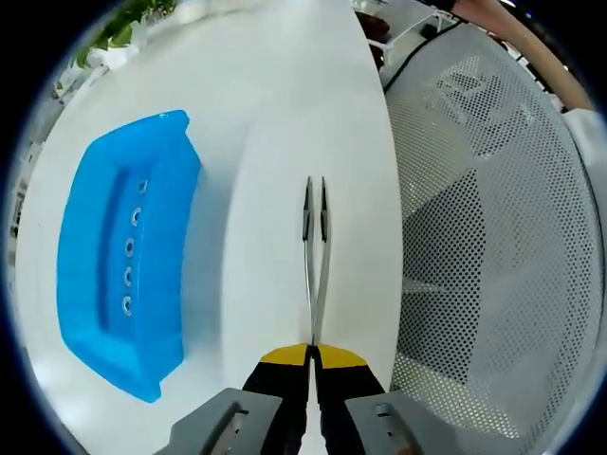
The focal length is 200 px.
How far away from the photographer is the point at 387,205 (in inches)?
5.77

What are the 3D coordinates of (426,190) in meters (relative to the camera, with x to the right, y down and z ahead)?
(0.103, -0.053, 0.159)

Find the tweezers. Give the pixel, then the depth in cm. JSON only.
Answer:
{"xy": [323, 227], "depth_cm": 13.5}

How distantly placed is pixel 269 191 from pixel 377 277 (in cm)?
9.8

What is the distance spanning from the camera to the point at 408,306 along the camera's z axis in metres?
0.159

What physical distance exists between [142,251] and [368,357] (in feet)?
0.512

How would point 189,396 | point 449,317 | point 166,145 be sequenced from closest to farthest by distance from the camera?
point 166,145, point 189,396, point 449,317

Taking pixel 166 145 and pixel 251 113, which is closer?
pixel 166 145

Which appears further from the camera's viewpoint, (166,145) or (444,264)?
(444,264)

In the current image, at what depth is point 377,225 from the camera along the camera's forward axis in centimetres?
14.3

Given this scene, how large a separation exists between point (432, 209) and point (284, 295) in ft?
0.479

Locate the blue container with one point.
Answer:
[129,275]

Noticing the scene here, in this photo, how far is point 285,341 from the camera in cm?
12.1

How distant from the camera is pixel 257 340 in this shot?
0.119 metres

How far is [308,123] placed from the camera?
0.149 m

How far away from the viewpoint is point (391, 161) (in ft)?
0.506

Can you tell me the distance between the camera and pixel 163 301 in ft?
0.288

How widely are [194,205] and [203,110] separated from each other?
0.105 meters

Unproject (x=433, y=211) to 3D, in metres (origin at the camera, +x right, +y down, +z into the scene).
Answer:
(0.108, -0.032, 0.157)
